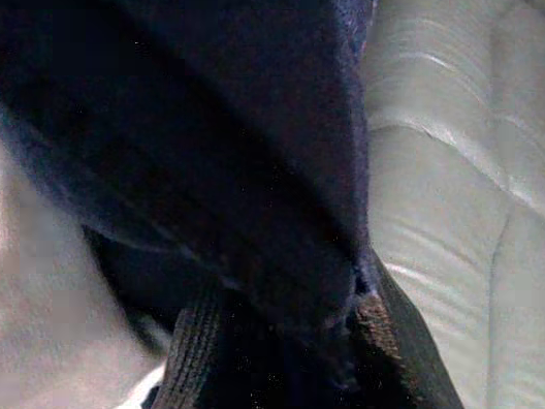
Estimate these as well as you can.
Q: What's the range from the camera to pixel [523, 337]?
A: 0.548 metres
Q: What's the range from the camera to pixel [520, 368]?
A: 0.527 metres
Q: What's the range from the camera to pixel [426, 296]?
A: 0.486 metres
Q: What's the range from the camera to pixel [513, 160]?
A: 0.692 metres
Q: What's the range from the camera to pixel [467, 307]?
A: 0.516 metres
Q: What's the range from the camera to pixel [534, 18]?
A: 0.912 metres
